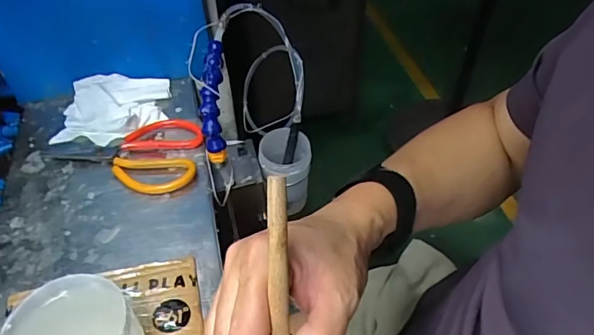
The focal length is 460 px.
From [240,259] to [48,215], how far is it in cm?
38.2

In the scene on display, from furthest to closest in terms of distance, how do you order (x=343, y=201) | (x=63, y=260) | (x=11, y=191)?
(x=11, y=191) → (x=63, y=260) → (x=343, y=201)

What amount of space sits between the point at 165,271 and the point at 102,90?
33.7 cm

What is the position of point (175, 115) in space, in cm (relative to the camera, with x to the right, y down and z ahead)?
(-17.7, -7.5, 67.4)

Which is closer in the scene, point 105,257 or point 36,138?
point 105,257

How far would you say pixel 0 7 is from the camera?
0.596 meters

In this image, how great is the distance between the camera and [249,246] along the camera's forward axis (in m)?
0.254

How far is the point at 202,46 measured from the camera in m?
0.693

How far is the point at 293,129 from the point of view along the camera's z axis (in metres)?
0.679

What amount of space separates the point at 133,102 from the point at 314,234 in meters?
0.486

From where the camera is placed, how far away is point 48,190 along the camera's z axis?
22.35 inches

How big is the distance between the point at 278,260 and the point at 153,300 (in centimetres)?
25.8

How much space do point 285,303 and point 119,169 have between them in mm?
406

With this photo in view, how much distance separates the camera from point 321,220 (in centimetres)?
29.0

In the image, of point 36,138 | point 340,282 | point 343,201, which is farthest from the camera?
point 36,138

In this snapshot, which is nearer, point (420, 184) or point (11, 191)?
point (420, 184)

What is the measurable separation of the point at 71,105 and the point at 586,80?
65.1cm

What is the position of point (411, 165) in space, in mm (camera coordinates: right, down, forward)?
(90, -2, 364)

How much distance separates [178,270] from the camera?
18.33 inches

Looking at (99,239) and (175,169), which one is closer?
(99,239)

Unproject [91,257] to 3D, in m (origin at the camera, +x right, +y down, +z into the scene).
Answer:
(-0.219, 0.096, 0.494)

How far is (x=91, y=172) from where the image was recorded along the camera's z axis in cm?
58.6

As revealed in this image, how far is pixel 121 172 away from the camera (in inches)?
22.50
